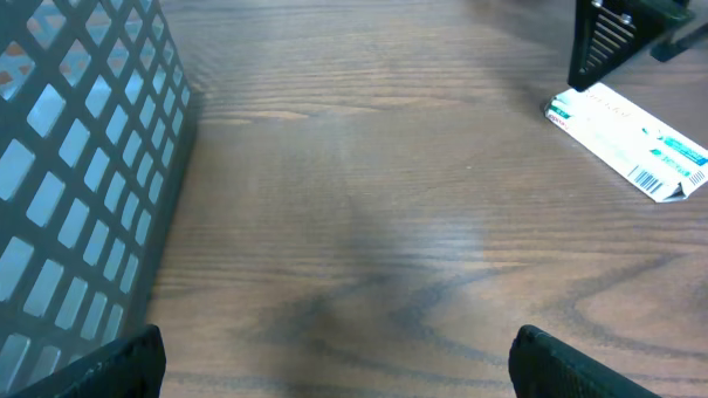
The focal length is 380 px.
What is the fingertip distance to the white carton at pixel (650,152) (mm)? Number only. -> 349
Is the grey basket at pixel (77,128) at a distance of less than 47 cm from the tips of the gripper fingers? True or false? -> True
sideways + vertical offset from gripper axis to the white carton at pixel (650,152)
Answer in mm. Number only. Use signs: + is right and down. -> [260, 21]
